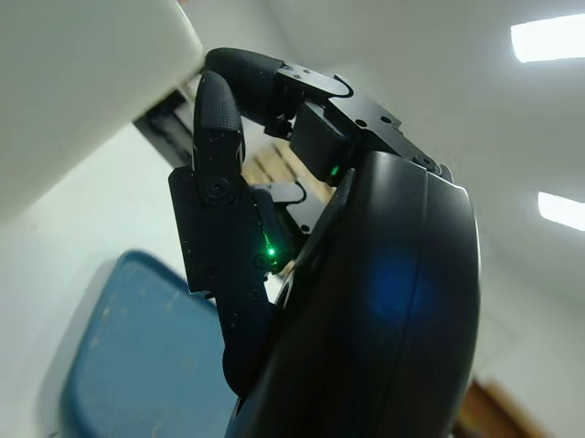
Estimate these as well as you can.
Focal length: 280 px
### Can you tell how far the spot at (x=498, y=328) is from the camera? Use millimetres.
2788 mm

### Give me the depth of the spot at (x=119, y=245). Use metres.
0.262 m

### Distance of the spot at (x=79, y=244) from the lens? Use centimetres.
22.1 cm

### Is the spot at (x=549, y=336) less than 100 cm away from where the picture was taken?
no

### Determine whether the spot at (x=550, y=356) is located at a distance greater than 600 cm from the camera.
no

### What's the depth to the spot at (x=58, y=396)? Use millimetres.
136 mm

